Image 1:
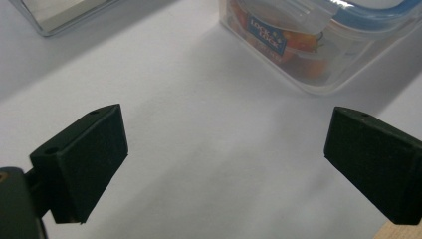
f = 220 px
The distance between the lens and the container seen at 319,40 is 114 millimetres.
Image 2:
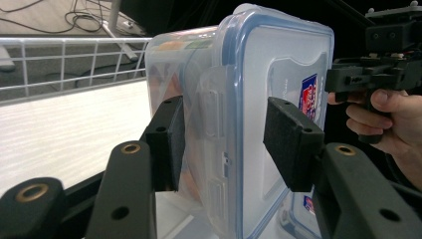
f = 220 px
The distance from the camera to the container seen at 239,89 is 100 millimetres.
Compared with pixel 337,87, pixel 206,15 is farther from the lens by 1183 millimetres.
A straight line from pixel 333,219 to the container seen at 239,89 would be 61 millimetres long.
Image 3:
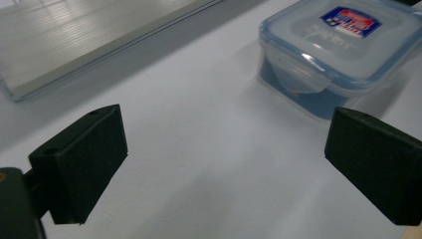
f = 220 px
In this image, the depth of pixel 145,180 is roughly 146 millimetres.
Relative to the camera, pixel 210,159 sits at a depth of 156 millimetres.
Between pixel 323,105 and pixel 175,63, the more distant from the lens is pixel 175,63.
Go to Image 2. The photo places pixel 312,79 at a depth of 218 millimetres.
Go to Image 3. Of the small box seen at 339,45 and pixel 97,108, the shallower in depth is the small box seen at 339,45.
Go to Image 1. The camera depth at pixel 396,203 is 65 millimetres.
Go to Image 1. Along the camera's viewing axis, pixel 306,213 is 117 millimetres out.
